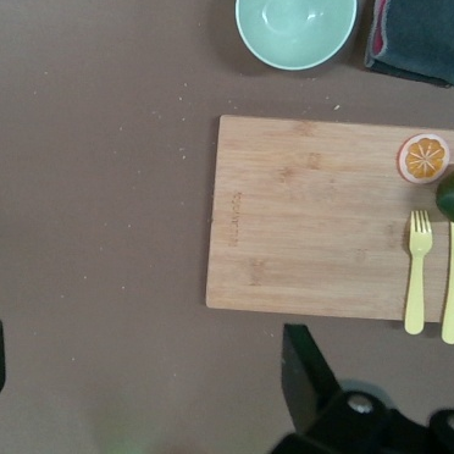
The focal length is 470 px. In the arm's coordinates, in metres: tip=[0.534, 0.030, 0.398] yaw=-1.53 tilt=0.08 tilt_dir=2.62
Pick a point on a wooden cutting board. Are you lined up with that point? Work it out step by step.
Wooden cutting board: pixel (315, 203)
Going straight down, the gripper lands at: (181, 150)
Offset right in the image ~ 0.156 m
Offset up in the image ~ -0.061 m
Image right, in the arm's axes = (cos(yaw), sin(yaw)) = (cos(-1.53), sin(-1.53)) = (0.041, -0.999)
Image up, in the arm's axes = (-sin(yaw), cos(yaw)) = (0.999, 0.041)
Move = offset right * image right + offset up * image up = 0.156 * (0.041, -0.999) + (-0.061) * (0.999, 0.041) = (-0.055, -0.158) m
New position = tip + move = (0.534, 0.030) + (-0.055, -0.158) = (0.479, -0.128) m
Distance to move = sqrt((-0.055)**2 + (-0.158)**2) = 0.167 m
Lined up (within 0.02 m)? 0.167 >= 0.02, so no
